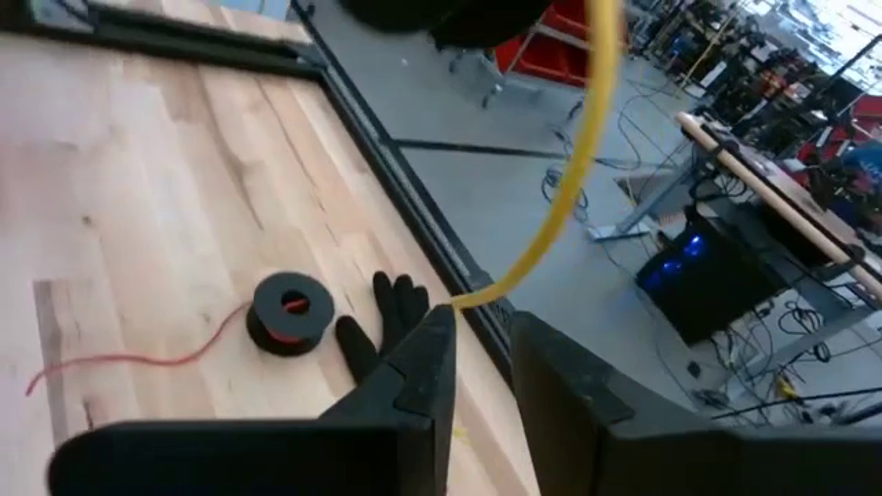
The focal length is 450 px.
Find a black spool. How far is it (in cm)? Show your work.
Position in the image: (290, 316)
Edges: (275, 355), (304, 274)
Size in the image = √((304 − 275)² + (355 − 274)²) = 86 px
Real size ≈ 7.2 cm
Distance = focal length × real size / size in the image = 450 × 7.2 / 86 = 37.7 cm
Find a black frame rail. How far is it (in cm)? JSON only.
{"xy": [105, 26], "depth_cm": 51.7}
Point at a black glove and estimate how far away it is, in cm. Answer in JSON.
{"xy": [403, 301], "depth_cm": 45.9}
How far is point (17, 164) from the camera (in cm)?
37.6
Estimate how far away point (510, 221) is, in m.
2.213
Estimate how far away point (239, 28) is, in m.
0.676
